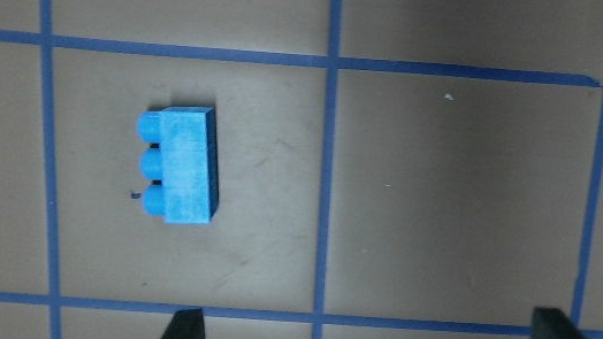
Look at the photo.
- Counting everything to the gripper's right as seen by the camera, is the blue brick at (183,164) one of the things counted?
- no
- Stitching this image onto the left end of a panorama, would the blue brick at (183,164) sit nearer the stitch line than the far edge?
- no
